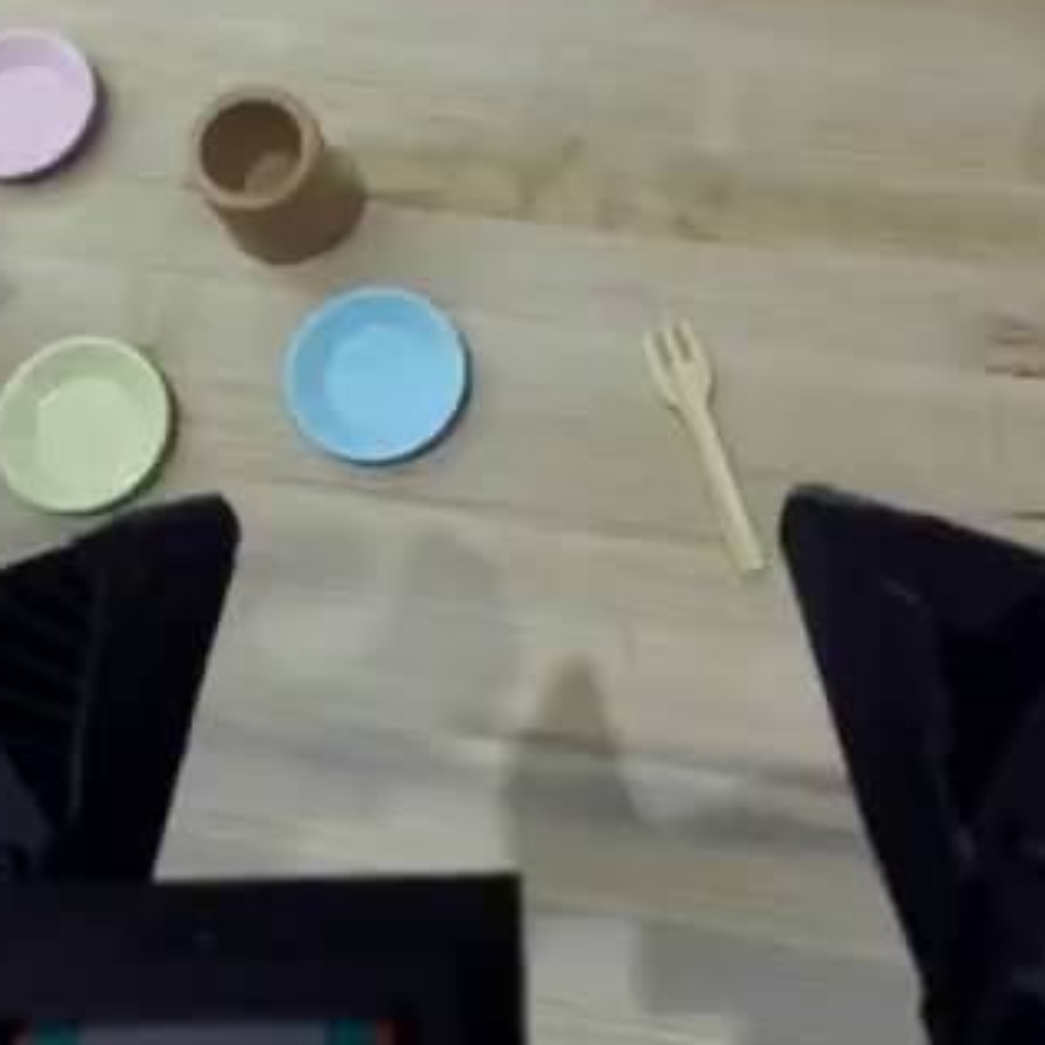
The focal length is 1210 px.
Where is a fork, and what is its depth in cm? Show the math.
Location: (676, 362)
Endpoints: (661, 324), (765, 567)
Size in pixels = √((765 − 661)² + (567 − 324)²) = 264 px
Real size ≈ 11.3 cm
Distance = focal length × real size ÷ size in pixels = 1210 × 11.3 ÷ 264 = 51.8 cm
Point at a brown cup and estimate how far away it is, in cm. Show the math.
Location: (279, 183)
Endpoints: (208, 108), (333, 244)
Size in pixels = √((333 − 208)² + (244 − 108)²) = 185 px
Real size ≈ 7.8 cm
Distance = focal length × real size ÷ size in pixels = 1210 × 7.8 ÷ 185 = 51.0 cm
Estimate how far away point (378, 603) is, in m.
0.51
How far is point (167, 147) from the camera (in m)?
0.57
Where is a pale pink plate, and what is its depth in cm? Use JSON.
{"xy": [14, 107], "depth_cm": 58.4}
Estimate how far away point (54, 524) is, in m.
0.53
